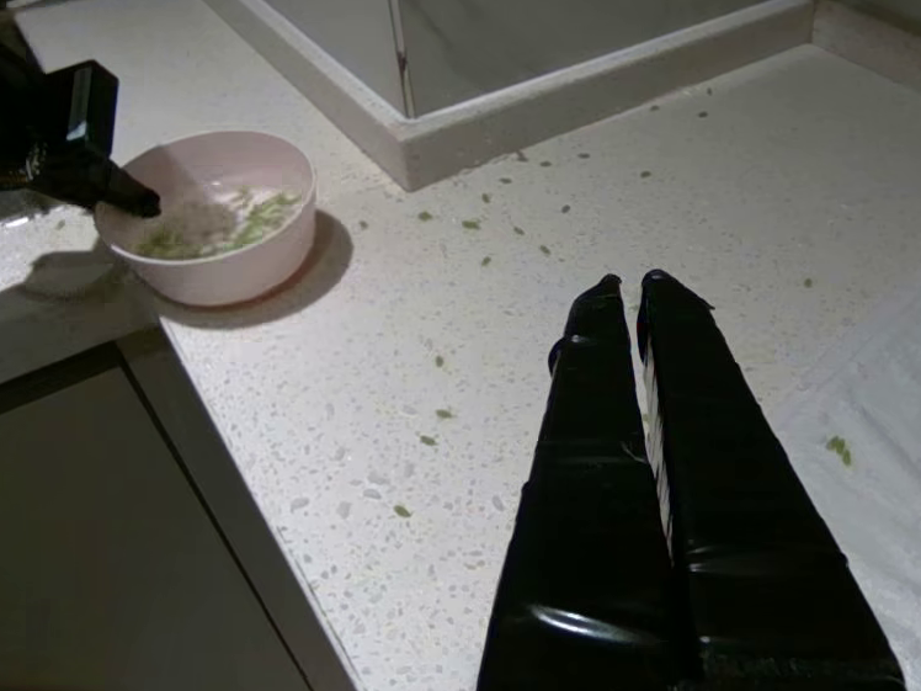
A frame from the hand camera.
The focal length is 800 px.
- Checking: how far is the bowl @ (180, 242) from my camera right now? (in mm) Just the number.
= 479
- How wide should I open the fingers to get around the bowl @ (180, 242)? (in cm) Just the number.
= 11.7
